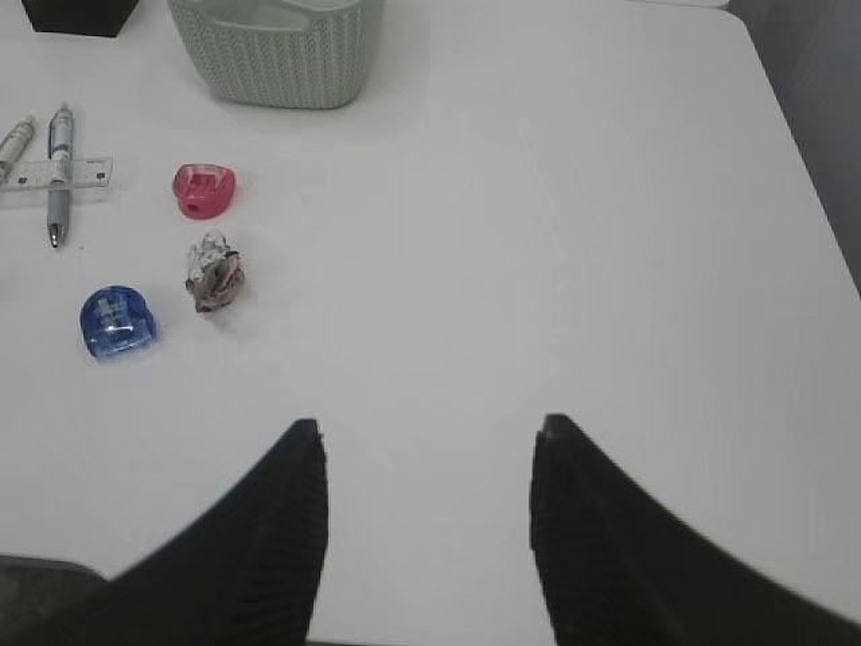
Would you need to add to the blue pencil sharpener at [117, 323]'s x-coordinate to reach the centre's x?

yes

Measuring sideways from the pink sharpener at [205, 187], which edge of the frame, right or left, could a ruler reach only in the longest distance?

right

